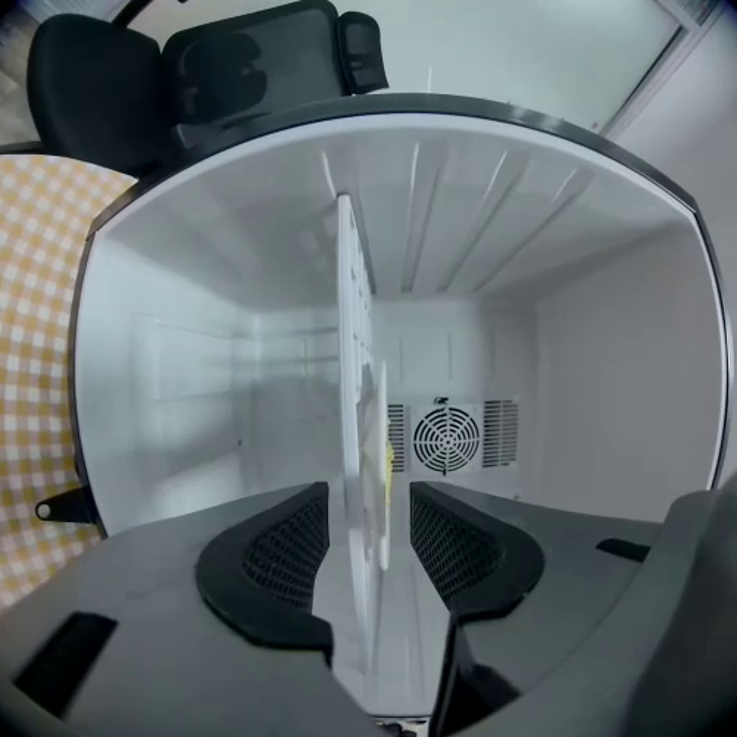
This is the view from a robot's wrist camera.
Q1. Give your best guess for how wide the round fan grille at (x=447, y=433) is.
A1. 8 centimetres, roughly.

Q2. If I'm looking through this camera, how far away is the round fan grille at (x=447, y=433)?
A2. About 25 centimetres.

